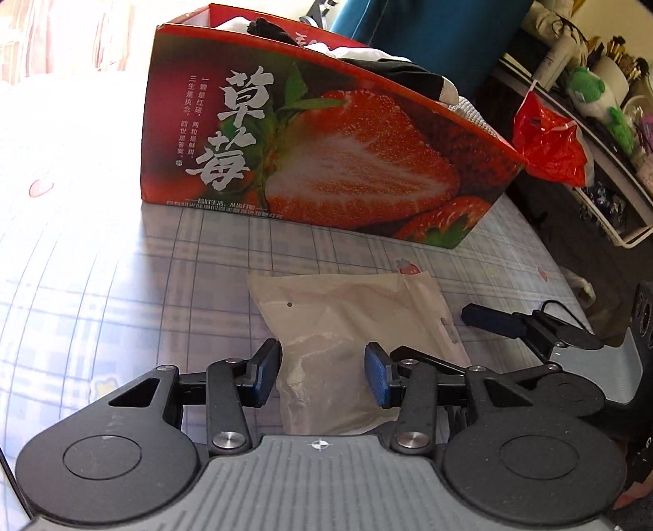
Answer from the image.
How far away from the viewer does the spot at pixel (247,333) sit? 17.2 cm.
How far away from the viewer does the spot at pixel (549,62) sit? 41.0 cm.
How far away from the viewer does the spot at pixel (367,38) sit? 41.4 cm.
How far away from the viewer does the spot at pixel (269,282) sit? 19.6 cm.
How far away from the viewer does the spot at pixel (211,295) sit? 17.8 cm.
